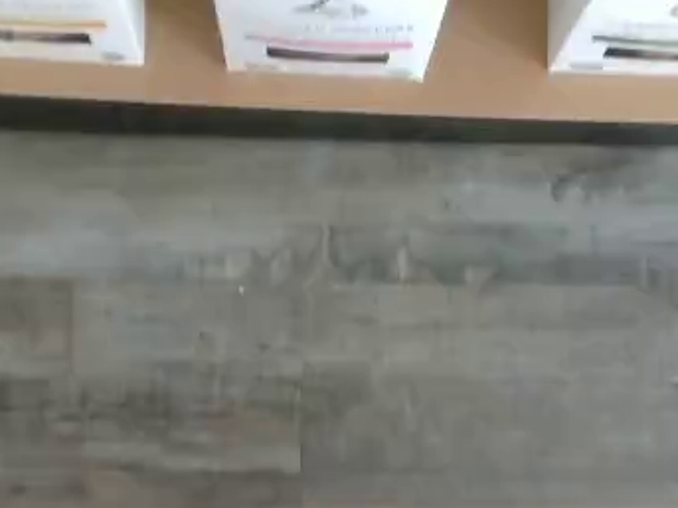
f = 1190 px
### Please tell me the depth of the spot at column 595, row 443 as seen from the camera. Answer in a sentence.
The spot at column 595, row 443 has a depth from the camera of 76.3 cm.

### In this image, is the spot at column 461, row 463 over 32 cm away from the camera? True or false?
True.

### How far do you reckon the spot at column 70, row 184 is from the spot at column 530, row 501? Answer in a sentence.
Going straight from the spot at column 70, row 184 to the spot at column 530, row 501 covers 36.3 cm.

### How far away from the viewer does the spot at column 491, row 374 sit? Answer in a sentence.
The estimated depth of the spot at column 491, row 374 from the camera is 77.0 cm.

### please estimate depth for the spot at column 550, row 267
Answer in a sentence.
In camera coordinates, the spot at column 550, row 267 has a depth of 78.7 cm.

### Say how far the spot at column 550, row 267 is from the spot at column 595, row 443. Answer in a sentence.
The straight-line distance between the spot at column 550, row 267 and the spot at column 595, row 443 is 11.9 cm.

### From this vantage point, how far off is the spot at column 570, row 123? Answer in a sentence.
The spot at column 570, row 123 is at a depth of 75.2 cm.

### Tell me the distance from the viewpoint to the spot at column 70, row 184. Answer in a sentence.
From where the picture was taken, the spot at column 70, row 184 is about 78.8 cm away.

